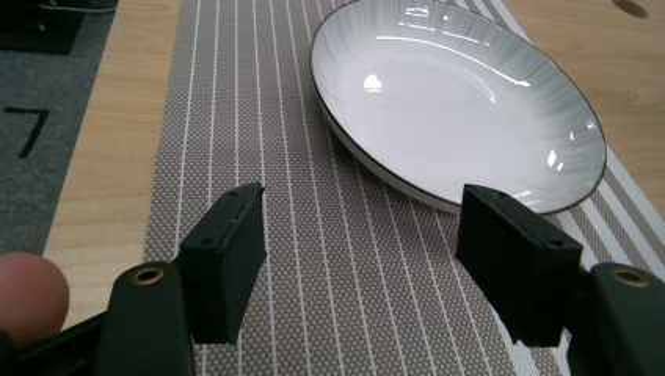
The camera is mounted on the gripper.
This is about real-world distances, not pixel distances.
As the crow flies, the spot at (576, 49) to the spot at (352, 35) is 9.7 inches.
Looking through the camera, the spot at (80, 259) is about 5.3 inches away.
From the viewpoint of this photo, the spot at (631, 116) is 11.0 inches away.
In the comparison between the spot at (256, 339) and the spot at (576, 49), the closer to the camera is the spot at (256, 339).
